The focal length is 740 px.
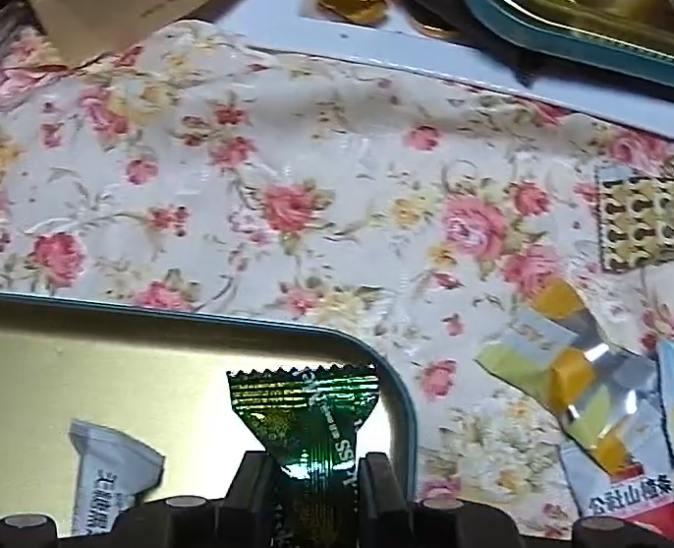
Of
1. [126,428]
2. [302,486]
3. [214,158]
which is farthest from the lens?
[214,158]

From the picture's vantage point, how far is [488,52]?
0.318 metres

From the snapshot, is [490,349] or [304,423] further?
[490,349]

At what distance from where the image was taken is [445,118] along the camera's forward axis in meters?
0.312

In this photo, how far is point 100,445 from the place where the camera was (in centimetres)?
26.8

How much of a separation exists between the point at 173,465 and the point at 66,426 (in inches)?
1.93

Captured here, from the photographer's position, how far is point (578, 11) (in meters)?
0.273

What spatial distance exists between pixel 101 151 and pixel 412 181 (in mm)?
140

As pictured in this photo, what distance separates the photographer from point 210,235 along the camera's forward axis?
1.026 ft

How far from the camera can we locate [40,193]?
315mm

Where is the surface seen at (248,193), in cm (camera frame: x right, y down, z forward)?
(-3.9, -3.5, 31.6)

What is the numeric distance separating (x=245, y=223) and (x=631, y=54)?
0.180 metres

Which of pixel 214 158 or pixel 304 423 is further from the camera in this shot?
pixel 214 158

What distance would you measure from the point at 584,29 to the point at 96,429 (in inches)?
10.04

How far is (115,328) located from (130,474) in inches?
2.45

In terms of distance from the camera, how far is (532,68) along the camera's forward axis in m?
0.306

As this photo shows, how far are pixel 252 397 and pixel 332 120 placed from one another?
0.614 feet

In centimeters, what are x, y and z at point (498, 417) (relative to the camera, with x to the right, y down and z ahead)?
(6.5, 5.7, 28.7)

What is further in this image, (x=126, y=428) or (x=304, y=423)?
(x=126, y=428)

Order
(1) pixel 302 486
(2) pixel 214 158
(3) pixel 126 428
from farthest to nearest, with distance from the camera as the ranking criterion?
(2) pixel 214 158 → (3) pixel 126 428 → (1) pixel 302 486

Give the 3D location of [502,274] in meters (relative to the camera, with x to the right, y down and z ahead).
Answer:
(0.070, 0.000, 0.305)

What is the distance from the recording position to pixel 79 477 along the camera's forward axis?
259mm

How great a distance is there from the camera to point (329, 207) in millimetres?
315
